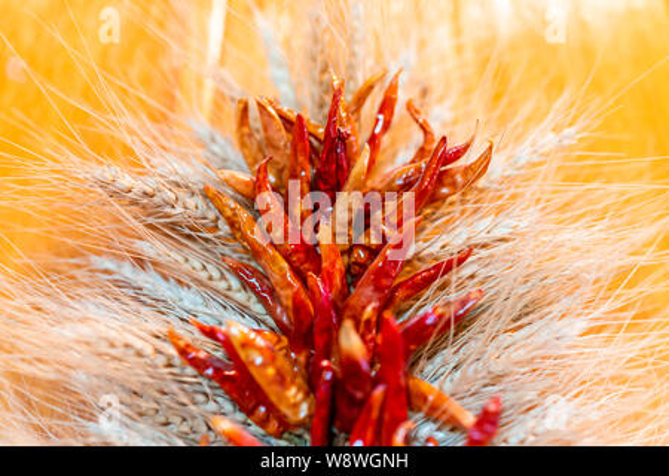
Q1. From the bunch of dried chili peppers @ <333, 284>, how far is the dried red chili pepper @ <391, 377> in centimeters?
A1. 6 cm

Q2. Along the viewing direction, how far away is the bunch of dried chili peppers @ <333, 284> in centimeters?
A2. Its depth is about 38 cm.

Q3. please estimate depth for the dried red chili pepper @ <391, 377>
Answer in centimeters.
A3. Looks like 35 cm.

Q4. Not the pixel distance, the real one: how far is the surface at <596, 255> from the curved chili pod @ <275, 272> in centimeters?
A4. Somewhere around 16 cm.

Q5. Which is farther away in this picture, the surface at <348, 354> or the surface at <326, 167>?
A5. I think the surface at <326, 167>.

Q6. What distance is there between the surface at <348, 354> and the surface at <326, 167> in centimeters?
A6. About 11 cm.

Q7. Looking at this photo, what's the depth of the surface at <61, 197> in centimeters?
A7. Approximately 42 cm.

